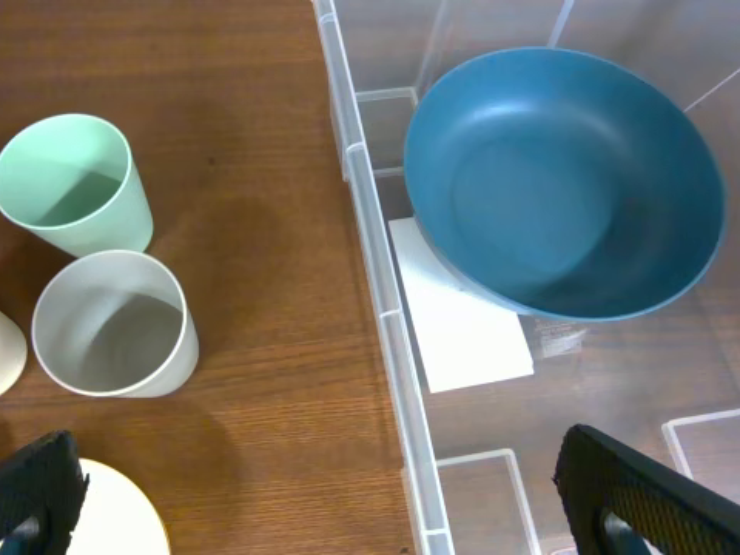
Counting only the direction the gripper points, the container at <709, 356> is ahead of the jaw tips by 21 centimetres.
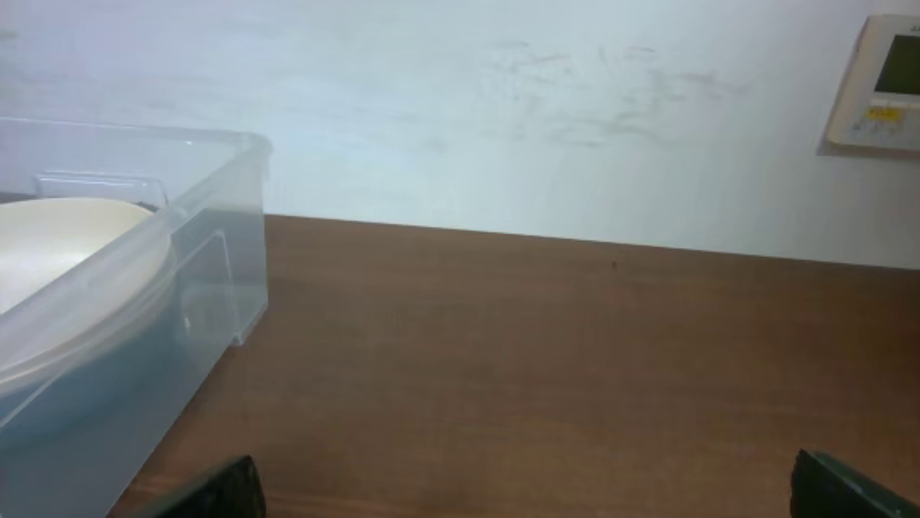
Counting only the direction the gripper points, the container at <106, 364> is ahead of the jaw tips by 14 centimetres.
